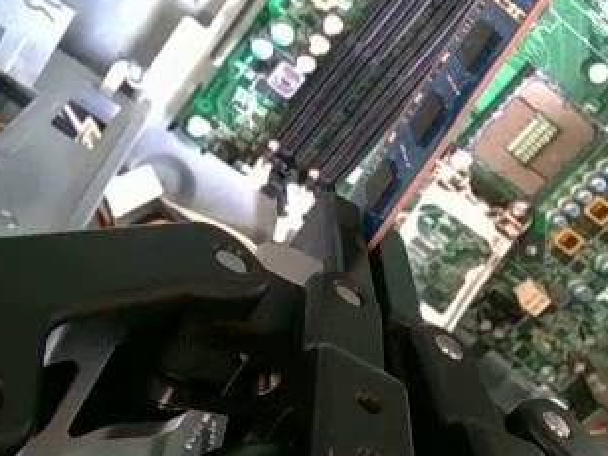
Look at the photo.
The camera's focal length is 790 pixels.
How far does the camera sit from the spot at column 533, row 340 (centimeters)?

Approximately 36.8 centimeters

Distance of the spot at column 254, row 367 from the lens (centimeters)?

Approximately 11.1 centimeters

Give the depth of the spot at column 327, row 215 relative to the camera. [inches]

Approximately 5.8 inches

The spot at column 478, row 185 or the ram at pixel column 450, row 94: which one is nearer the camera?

The ram at pixel column 450, row 94

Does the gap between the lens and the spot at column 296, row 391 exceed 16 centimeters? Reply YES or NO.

NO

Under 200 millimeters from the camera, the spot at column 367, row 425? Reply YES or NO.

YES

